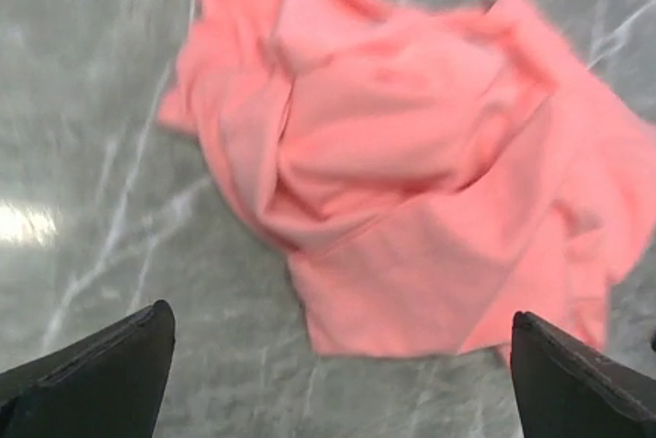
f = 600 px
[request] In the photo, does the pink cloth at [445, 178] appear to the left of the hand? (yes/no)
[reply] No
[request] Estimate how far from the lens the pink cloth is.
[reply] 30.3 cm
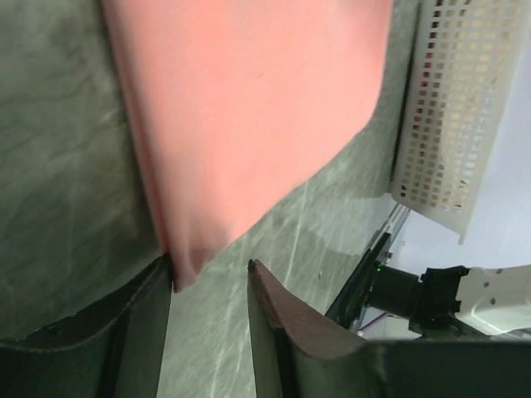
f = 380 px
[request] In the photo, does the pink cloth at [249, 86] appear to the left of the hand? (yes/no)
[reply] No
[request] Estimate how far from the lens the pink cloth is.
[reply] 15.9 cm
